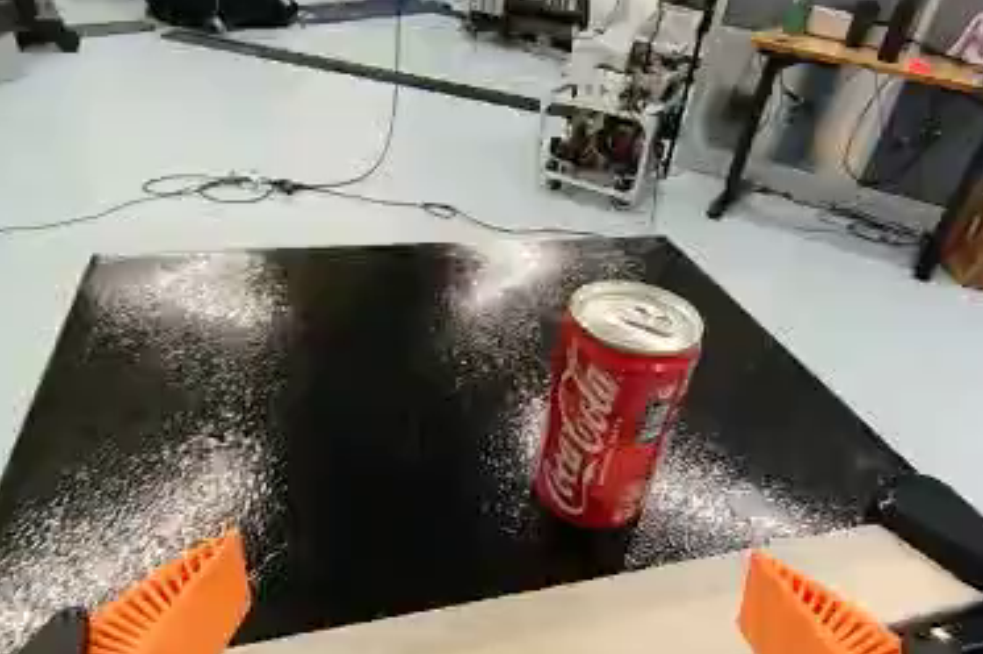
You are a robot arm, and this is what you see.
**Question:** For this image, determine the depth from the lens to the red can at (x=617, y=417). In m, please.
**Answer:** 0.253 metres

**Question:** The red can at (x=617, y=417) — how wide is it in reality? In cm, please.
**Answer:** 5.2 centimetres

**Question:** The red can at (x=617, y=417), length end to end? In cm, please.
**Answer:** 11.4 centimetres

